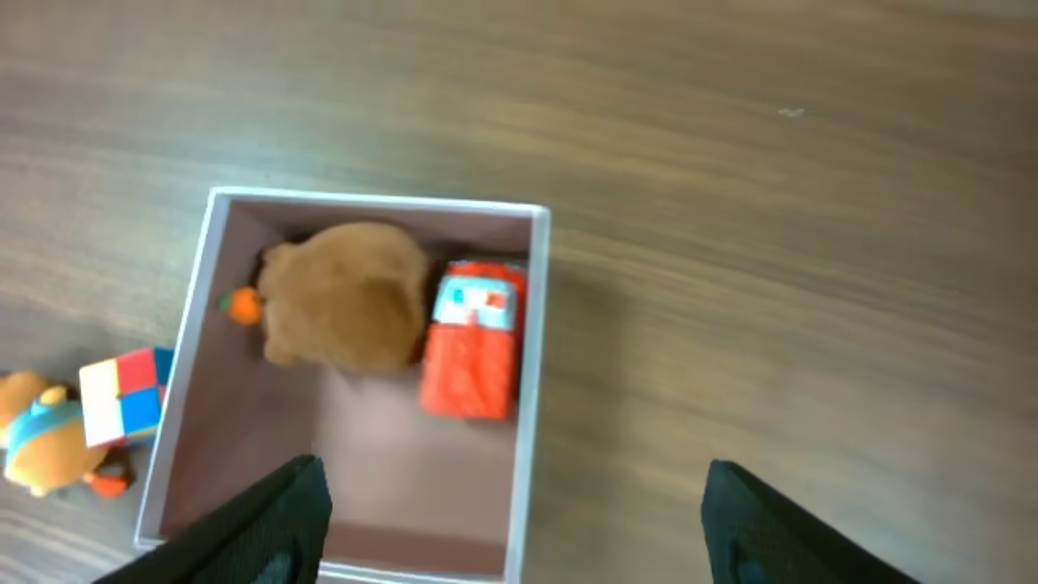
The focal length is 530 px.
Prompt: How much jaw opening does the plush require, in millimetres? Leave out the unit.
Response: 99

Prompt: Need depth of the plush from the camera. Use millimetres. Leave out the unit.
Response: 293

